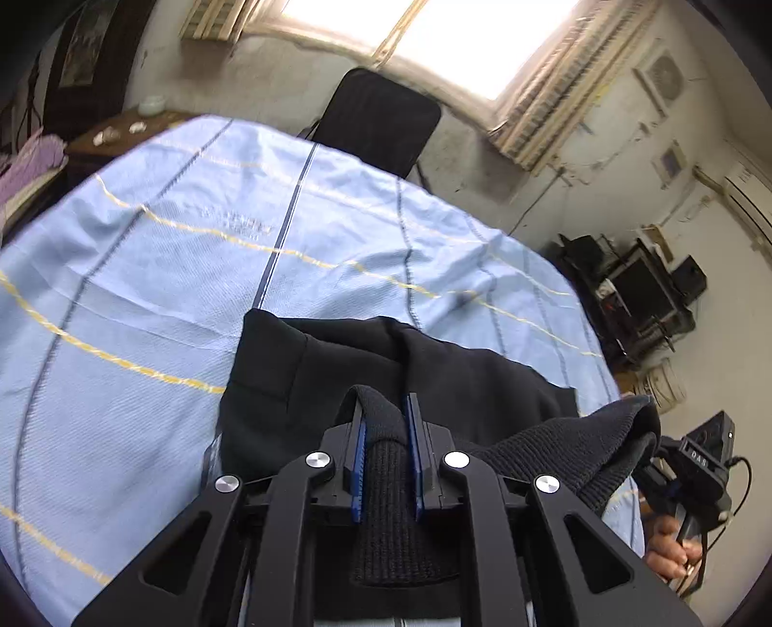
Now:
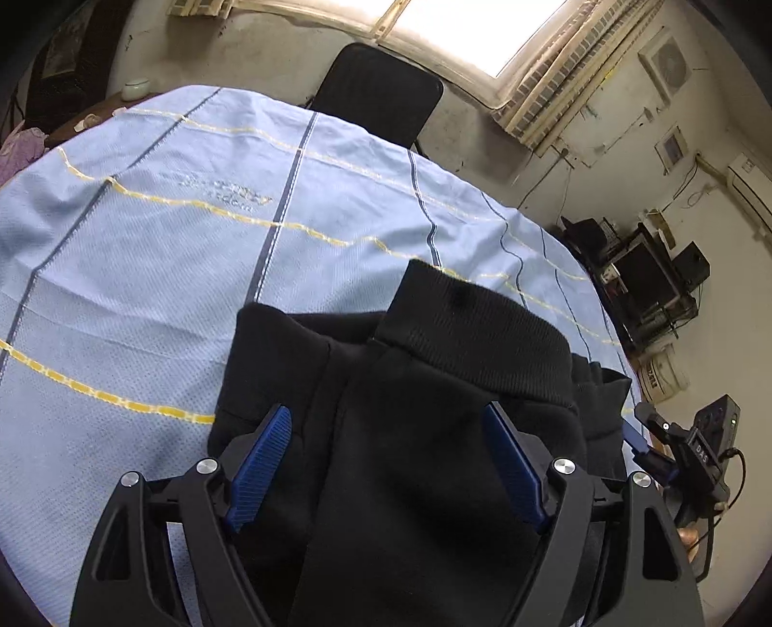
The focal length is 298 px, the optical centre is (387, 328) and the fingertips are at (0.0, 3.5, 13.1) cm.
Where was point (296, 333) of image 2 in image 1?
[284, 330]
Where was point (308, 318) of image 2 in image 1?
[294, 321]
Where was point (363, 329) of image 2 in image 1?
[335, 331]
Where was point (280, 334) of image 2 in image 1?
[272, 331]
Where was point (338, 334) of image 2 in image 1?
[316, 334]
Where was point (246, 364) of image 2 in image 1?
[249, 350]
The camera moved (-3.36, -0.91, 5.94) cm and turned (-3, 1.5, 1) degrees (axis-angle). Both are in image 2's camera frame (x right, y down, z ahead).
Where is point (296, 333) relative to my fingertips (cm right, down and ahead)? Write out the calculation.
Same point in image 1: (284, 330)
Lens distortion: too large to triangulate
Depth by eye ~ 12.3 cm
Right of the camera = (x - centre x) * depth / focal length = (296 - 387) * 12.3 / 298 = -3.8 cm
Down from the camera = (y - centre y) * depth / focal length = (333 - 328) * 12.3 / 298 = 0.2 cm
Offset = (right, down, depth) - fingertips = (-3.8, 0.2, 12.3) - (0.0, 3.5, 13.1) = (-3.8, -3.3, -0.8) cm
Is that point where the fingertips would close? no
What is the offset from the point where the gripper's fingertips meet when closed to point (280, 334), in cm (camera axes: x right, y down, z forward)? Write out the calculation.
Same point in image 1: (272, 331)
Lens distortion: too large to triangulate
Depth by eye ~ 12.0 cm
Right of the camera ~ -4.5 cm
Down from the camera ~ 0.3 cm
Offset = (right, down, depth) - fingertips = (-4.5, 0.3, 12.0) - (0.0, 3.5, 13.1) = (-4.5, -3.2, -1.1) cm
Is that point where the fingertips would close? no
